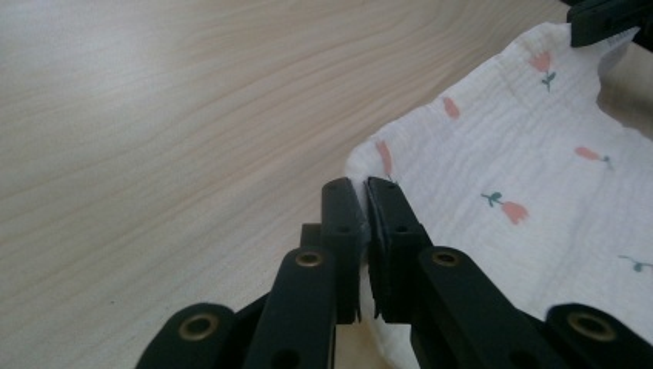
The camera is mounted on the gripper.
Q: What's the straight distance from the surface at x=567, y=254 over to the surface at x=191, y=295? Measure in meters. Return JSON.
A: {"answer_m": 0.181}
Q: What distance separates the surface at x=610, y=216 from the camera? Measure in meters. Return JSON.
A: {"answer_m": 0.197}
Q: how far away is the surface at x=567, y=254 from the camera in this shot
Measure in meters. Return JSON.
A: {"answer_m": 0.172}
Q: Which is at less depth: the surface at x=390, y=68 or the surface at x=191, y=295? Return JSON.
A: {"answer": "surface at x=191, y=295"}
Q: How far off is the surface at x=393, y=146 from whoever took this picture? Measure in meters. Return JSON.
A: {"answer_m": 0.174}
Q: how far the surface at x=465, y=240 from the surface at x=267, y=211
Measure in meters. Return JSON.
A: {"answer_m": 0.098}
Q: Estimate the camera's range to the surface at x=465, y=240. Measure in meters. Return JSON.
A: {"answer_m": 0.165}
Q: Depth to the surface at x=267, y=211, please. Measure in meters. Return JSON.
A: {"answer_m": 0.148}
